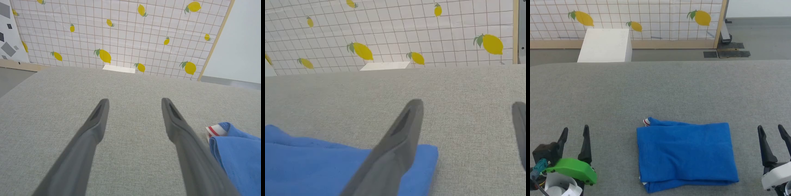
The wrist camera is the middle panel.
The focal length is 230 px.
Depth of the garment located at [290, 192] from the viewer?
24.9 centimeters.
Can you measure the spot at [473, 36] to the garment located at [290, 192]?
79.8 centimeters.
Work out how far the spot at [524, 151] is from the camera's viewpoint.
7.9 centimeters.
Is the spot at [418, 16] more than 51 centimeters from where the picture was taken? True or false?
True.
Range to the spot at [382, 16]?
96.1 centimeters.
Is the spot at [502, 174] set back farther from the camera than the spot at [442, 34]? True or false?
False.
